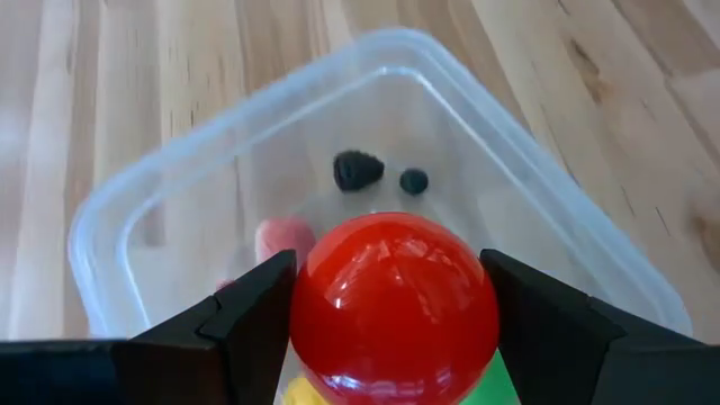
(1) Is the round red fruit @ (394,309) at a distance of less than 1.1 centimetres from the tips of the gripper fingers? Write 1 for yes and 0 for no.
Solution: 0
